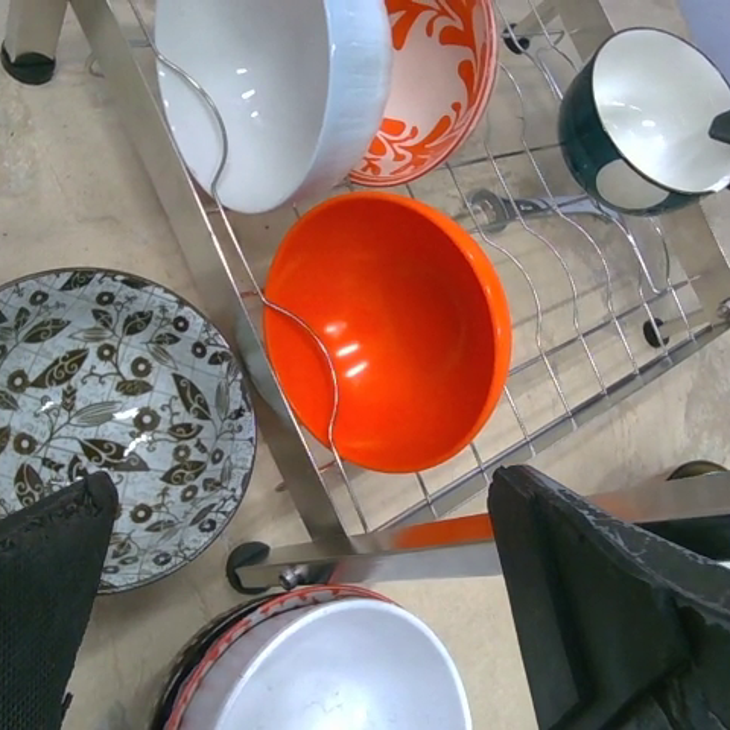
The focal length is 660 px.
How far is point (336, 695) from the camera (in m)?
0.255
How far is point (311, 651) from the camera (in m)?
0.248
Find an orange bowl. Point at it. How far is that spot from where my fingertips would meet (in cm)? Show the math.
Where the fingertips would meet: pixel (314, 482), depth: about 14.8 cm
Orange bowl: pixel (380, 272), depth: about 26.3 cm
Forward = object depth - fingertip depth = 26.3 - 14.8 = 11.5 cm
Right of the fingertips: about 2.1 cm
Down from the fingertips: about -6.5 cm
Total distance = sqrt(forward^2 + right^2 + down^2) = sqrt(11.5^2 + 2.1^2 + (-6.5)^2) = 13.4 cm
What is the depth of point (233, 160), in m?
0.273
